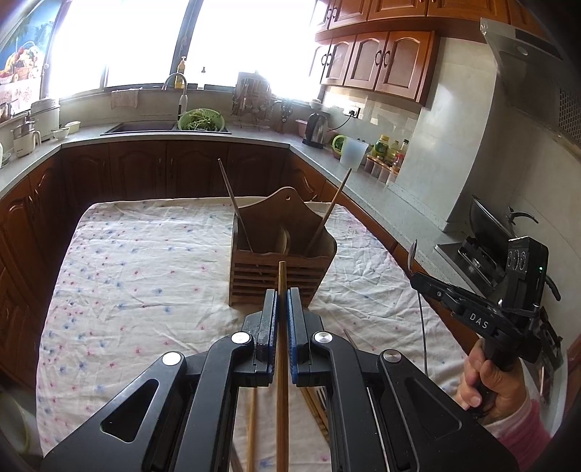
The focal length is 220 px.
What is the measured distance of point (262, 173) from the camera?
1.340 m

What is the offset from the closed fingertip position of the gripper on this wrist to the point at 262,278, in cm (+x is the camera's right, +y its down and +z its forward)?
(-2.5, 2.4, 19.3)

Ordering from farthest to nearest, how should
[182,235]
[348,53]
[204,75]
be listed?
1. [204,75]
2. [348,53]
3. [182,235]

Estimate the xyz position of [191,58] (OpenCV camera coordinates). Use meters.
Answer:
(-0.702, -1.430, 1.250)

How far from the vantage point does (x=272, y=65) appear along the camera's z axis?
151.2 cm

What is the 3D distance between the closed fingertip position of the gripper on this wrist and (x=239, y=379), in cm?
7.1

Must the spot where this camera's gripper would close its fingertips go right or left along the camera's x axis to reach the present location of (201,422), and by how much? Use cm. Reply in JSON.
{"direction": "left", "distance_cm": 1.9}

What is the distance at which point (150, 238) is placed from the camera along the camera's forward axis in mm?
425

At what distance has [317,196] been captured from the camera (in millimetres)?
1037

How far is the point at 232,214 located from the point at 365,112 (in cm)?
140.2

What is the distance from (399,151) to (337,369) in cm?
137.4

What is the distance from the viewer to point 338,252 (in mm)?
541

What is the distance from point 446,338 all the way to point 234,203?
20.57 inches

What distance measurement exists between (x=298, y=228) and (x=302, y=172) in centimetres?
88.0

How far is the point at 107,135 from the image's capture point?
0.874 m

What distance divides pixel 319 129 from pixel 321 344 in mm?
1484

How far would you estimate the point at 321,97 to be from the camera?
1808 mm

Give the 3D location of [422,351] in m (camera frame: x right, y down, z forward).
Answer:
(0.278, 0.221, 0.330)

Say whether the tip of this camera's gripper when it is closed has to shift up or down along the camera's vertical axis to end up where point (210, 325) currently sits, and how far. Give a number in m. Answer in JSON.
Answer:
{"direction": "down", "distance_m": 0.097}

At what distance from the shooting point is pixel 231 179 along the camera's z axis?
1.300 meters

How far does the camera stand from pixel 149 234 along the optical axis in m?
0.434

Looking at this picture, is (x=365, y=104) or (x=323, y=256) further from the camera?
(x=365, y=104)

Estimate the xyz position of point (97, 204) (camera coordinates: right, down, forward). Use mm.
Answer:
(-475, -87, 436)

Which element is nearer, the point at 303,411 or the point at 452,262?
the point at 303,411

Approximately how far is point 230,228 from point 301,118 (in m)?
1.496

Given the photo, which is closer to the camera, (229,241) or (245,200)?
(229,241)

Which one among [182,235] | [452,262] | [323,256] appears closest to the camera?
[323,256]
